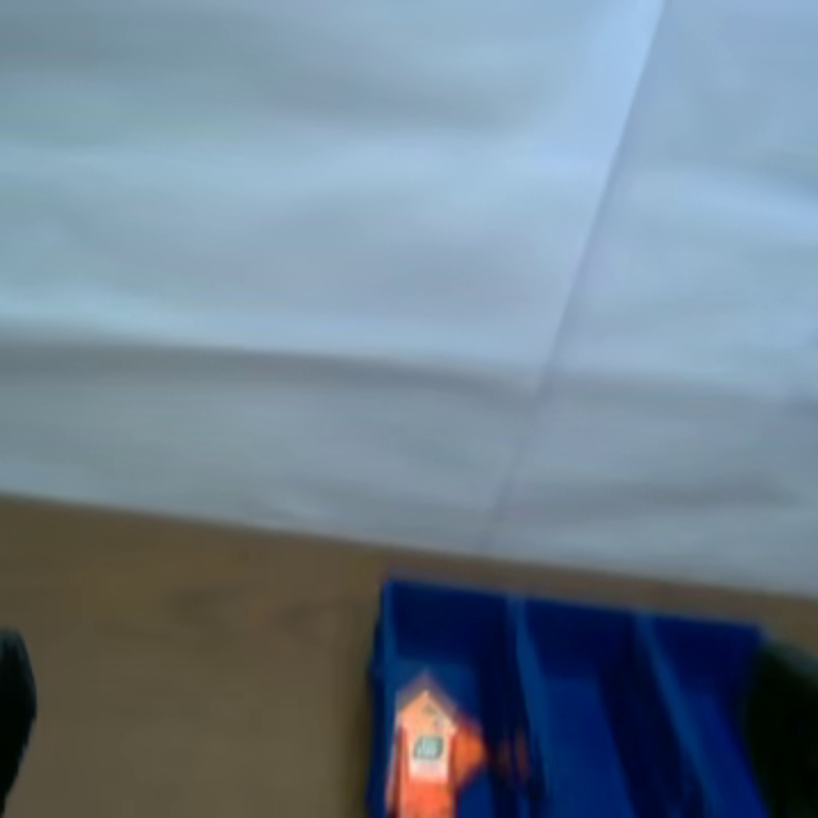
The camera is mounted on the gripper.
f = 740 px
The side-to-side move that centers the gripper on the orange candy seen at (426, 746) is 2 cm right.
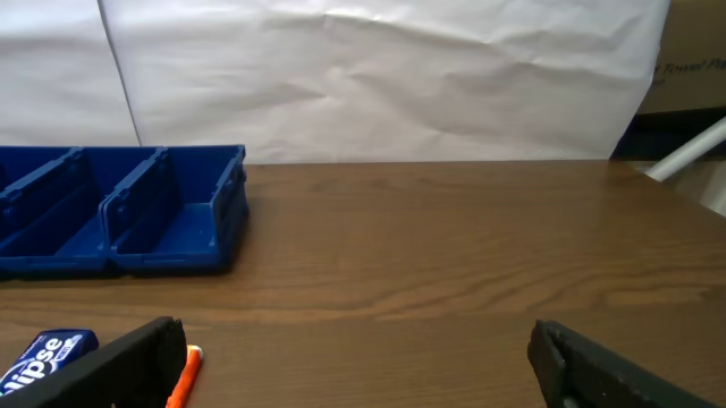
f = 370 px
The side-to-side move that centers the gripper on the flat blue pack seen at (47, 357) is 21 cm left.
